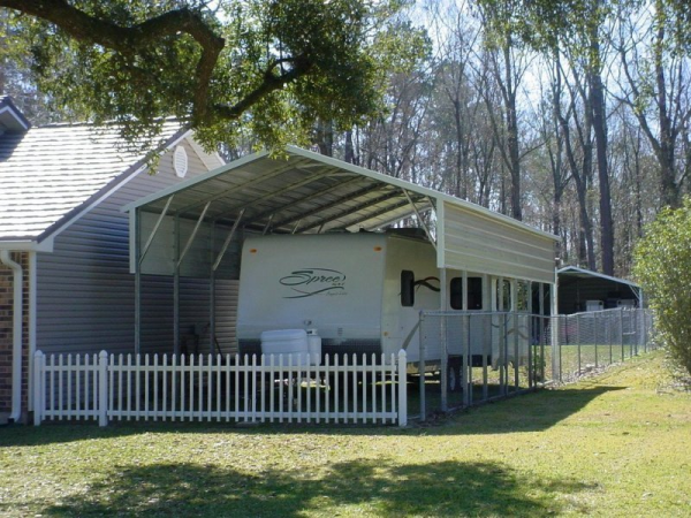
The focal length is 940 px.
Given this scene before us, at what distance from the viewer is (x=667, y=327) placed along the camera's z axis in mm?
16703

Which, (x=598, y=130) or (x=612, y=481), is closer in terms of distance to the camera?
(x=612, y=481)

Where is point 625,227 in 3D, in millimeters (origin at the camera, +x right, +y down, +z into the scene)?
(17636, -1992, 59406)

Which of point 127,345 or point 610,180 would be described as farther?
point 610,180

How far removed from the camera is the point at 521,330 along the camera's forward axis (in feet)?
59.5

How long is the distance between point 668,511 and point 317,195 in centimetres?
1140

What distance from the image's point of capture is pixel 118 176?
16.7 meters

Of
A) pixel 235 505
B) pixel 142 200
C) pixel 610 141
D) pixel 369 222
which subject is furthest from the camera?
pixel 610 141

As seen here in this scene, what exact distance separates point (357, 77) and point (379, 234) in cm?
339

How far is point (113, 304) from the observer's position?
1683cm

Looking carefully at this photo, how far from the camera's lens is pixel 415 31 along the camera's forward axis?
14.9 m

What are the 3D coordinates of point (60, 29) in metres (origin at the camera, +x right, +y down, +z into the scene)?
(-3.61, -2.91, 11.98)

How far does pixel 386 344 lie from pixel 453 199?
279 cm

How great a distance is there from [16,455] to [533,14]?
8.02 meters

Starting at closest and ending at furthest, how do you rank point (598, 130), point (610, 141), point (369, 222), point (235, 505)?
point (235, 505) → point (369, 222) → point (598, 130) → point (610, 141)

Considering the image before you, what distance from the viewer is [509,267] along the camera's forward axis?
18.1 metres

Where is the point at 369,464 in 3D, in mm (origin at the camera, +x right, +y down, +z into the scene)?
(247, 2152, 9891)

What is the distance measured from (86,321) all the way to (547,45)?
29.4ft

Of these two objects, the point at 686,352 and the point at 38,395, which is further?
the point at 686,352

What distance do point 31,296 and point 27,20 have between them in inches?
167

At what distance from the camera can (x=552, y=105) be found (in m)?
47.6

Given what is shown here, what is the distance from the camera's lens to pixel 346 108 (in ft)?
44.3

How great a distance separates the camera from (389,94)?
128 ft
